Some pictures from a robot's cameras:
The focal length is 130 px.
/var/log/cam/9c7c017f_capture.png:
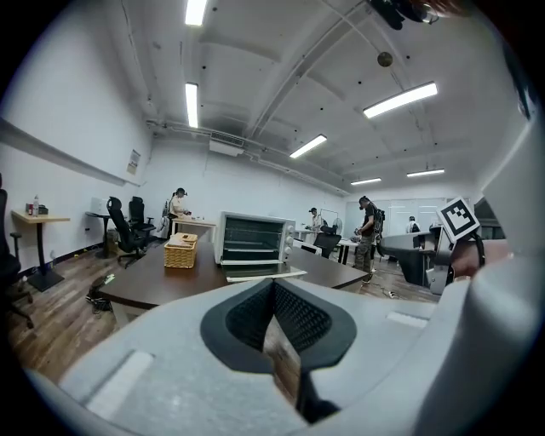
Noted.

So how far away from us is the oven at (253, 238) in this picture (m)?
Seen from the camera, the oven at (253, 238) lies at a depth of 0.90 meters.
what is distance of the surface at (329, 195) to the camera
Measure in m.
The distance between the lens and the surface at (329, 195) is 5.74 meters.
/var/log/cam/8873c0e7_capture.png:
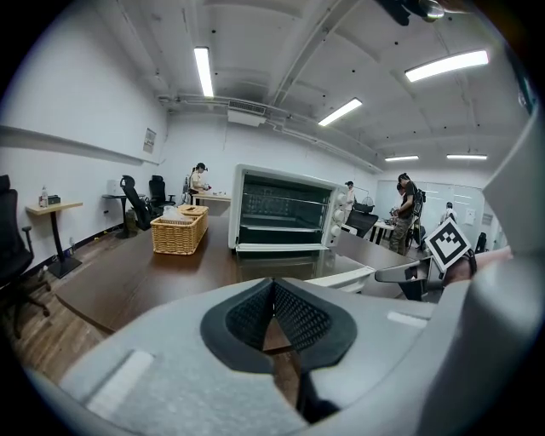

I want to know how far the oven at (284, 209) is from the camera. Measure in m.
In this image, the depth of the oven at (284, 209) is roughly 0.67 meters.
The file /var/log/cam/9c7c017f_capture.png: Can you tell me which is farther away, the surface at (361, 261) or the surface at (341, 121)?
Seen from the camera, of the surface at (361, 261) and the surface at (341, 121) the further one is the surface at (341, 121).
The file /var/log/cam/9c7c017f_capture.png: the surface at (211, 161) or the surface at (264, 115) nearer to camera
Checking the surface at (211, 161) against the surface at (264, 115), the one with less depth is the surface at (264, 115).
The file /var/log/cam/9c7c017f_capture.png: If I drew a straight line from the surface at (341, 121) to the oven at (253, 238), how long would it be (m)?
The estimated distance from the oven at (253, 238) to the surface at (341, 121) is 3.73 meters.
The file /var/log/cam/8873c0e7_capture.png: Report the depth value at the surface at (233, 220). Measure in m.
Along the camera's viewing axis, the surface at (233, 220) is 0.36 meters out.
